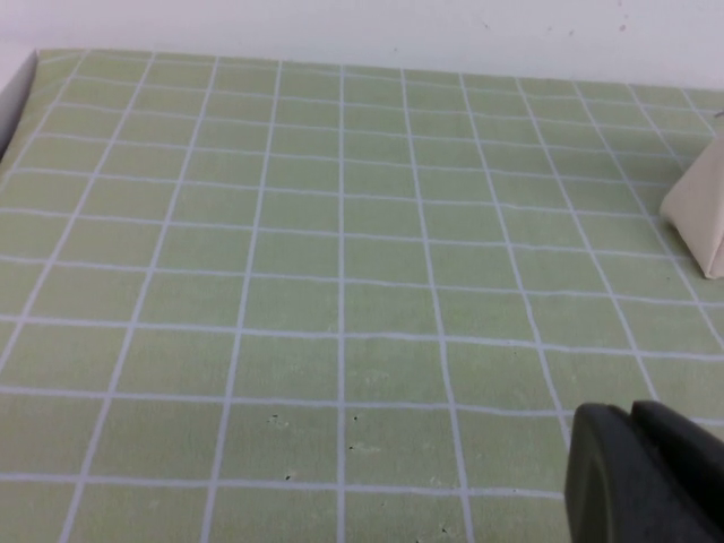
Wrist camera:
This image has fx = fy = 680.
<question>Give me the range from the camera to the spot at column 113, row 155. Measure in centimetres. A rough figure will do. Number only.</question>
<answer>43</answer>
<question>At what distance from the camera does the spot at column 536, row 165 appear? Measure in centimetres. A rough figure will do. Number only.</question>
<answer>47</answer>
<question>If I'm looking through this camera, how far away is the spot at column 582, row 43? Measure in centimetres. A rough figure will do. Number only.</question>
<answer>57</answer>
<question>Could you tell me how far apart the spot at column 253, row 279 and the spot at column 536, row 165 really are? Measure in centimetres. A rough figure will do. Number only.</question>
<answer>23</answer>
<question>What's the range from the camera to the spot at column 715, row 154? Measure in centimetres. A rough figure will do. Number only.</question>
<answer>38</answer>
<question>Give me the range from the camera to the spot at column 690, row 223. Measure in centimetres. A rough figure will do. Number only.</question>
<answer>40</answer>
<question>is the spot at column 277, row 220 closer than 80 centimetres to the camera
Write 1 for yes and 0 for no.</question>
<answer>1</answer>
